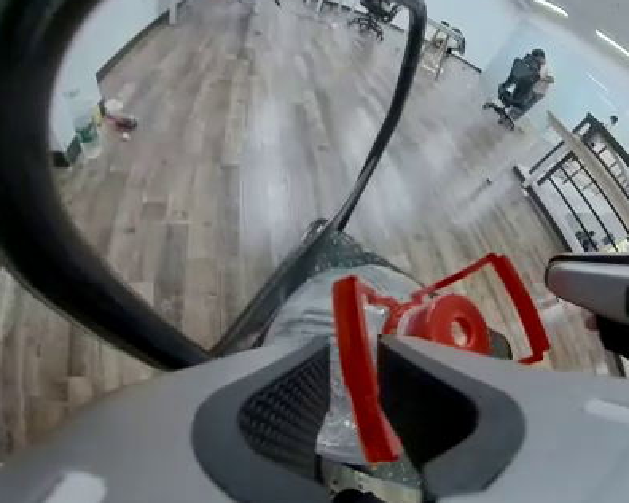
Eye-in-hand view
### Camera distance of the point at x=260, y=10, in feet? Tell me briefly.
Approximately 7.6 feet.

### How far back from the point at x=343, y=134 is the point at x=311, y=34 along the optical axis, in feet? Tell me briefly.
by 2.9 feet

### Given 6 feet, is the point at x=370, y=54 nearer the camera than that? (Y/N)
N

### Going by depth from the camera, is the point at x=370, y=35 the nearer one relative to the point at x=333, y=123? (Y/N)
N

### Find the distance between the point at x=164, y=346 and the camera. (Unit: feet) Tell me briefly.
About 0.4 feet.

### How far is the point at x=343, y=134 located from the point at x=370, y=35, in feet? Tell me briefly.
Estimated: 11.4 feet.

### Give an estimate of the distance between the point at x=311, y=34 and the point at x=370, y=54. (Unit: feet) Tell me briefly.
Close to 2.6 feet.

